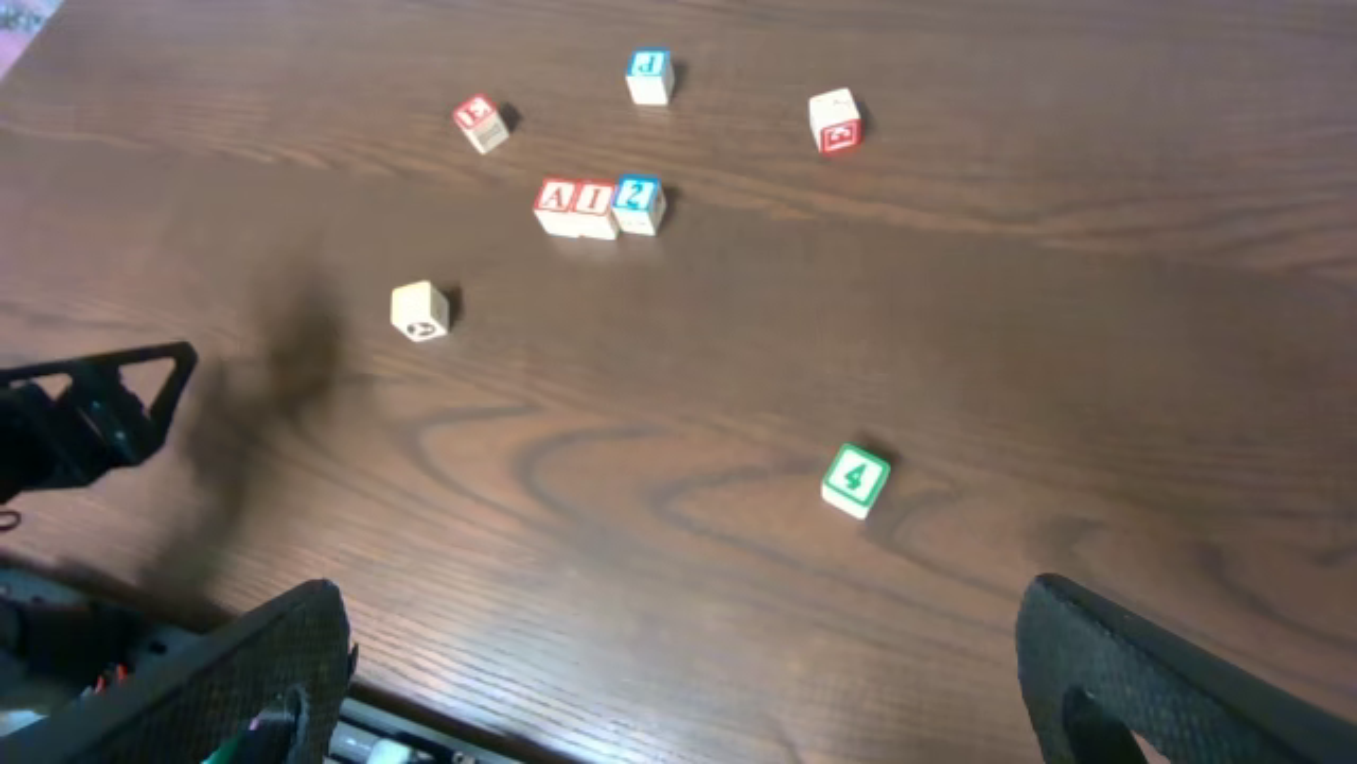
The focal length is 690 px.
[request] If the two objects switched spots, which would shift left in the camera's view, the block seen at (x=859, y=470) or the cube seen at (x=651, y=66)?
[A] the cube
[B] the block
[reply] [B] the block
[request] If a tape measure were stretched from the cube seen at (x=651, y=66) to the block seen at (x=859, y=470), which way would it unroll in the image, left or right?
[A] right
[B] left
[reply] [A] right
